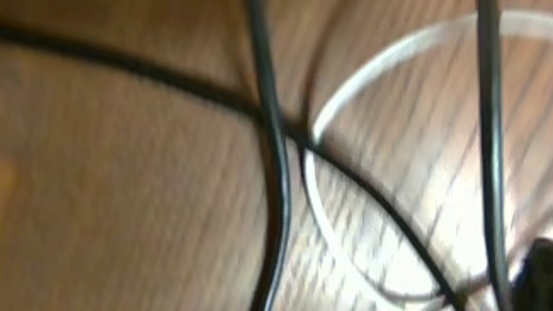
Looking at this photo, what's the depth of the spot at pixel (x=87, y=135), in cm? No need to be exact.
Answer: Close to 15cm.
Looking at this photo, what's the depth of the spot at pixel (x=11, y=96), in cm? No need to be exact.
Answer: Close to 15cm.
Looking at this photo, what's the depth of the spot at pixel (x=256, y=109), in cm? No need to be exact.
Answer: Close to 16cm.
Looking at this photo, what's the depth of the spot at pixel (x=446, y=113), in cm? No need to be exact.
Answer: Close to 17cm.
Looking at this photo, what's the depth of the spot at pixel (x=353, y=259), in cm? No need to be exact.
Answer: Close to 18cm.
